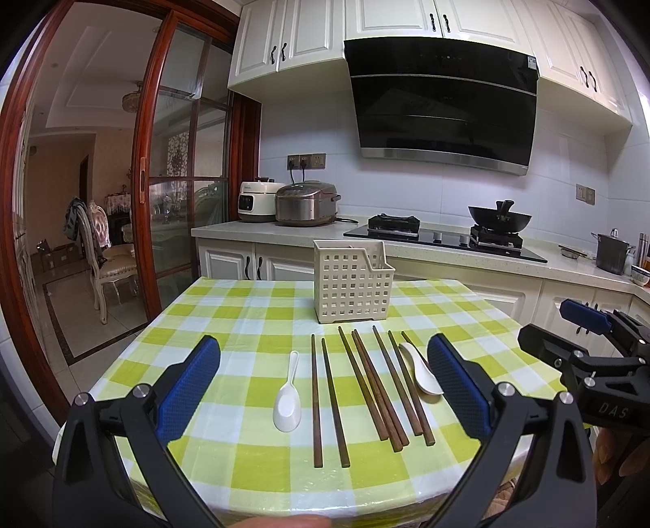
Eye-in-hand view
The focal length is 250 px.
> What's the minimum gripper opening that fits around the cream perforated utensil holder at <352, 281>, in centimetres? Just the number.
15.1
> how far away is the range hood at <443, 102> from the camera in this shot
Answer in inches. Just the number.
34.0
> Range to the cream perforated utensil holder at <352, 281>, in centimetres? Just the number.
45.8
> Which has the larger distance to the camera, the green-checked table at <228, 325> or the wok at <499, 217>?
wok
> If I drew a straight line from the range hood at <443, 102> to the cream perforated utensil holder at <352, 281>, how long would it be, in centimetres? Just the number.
100.6
